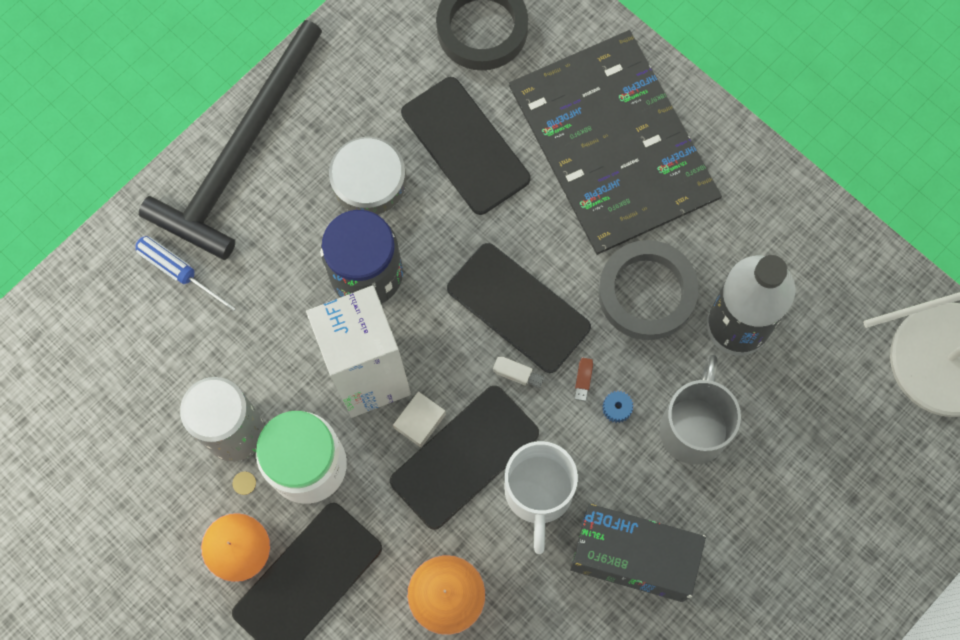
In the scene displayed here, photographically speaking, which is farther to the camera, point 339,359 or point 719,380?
point 719,380

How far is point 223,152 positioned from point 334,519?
43.3cm

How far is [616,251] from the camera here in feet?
5.016

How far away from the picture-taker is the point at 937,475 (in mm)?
1481

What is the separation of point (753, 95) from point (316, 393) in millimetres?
1260

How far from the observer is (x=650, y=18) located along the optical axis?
2516mm

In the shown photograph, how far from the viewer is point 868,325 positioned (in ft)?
3.832

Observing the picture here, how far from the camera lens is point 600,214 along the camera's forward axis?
1.557 metres

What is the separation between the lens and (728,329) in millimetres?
1451

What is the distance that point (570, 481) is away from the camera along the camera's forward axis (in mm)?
1478

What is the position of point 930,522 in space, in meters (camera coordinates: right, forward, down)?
(0.475, 1.467, 0.214)

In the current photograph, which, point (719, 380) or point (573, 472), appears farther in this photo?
point (719, 380)

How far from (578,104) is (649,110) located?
81 mm

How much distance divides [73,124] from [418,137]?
1.111m

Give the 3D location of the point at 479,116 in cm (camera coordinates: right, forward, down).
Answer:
(-0.1, 159.2, -23.3)

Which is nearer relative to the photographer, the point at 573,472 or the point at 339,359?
the point at 339,359

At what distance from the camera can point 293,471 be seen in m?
1.391

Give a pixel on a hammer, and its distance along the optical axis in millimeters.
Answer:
[232, 155], 1566 millimeters
